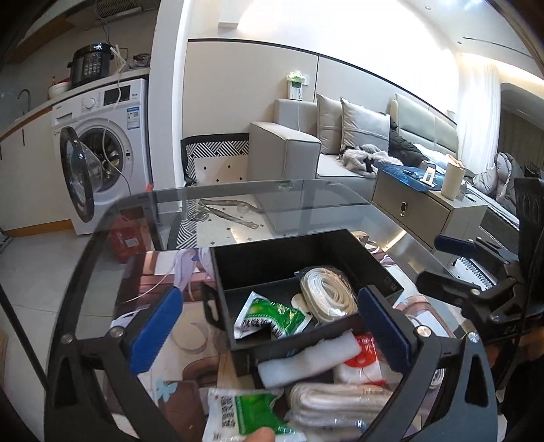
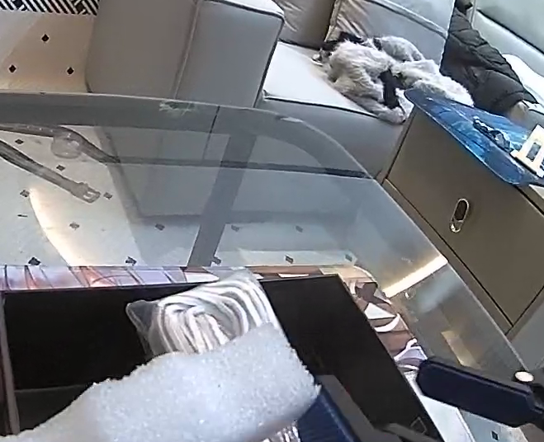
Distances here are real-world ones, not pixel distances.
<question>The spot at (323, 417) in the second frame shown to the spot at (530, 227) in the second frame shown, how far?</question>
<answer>0.756 m</answer>
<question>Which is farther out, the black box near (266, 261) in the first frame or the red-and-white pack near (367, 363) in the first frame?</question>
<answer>the black box</answer>
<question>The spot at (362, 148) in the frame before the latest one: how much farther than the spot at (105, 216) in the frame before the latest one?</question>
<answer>0.849 m</answer>
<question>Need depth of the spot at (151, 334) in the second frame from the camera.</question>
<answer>0.195 m</answer>
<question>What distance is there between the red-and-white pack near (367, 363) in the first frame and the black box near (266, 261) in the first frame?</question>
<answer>0.164 m</answer>
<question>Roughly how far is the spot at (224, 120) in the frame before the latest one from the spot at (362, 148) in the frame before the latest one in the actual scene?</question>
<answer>1.018 m</answer>
